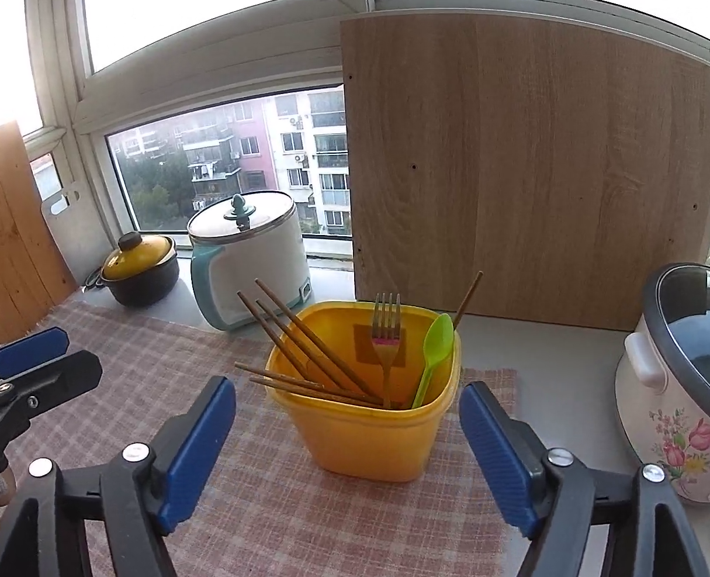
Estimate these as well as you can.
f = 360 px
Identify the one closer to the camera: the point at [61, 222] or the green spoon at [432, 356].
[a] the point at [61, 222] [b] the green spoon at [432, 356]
b
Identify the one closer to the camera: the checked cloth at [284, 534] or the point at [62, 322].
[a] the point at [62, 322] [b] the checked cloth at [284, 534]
b
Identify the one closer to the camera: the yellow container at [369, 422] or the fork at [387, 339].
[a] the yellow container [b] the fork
a
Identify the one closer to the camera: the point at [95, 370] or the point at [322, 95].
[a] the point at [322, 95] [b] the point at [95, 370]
b
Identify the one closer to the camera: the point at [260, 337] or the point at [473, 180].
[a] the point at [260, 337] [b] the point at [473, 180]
b
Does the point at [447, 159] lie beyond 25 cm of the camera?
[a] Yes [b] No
a
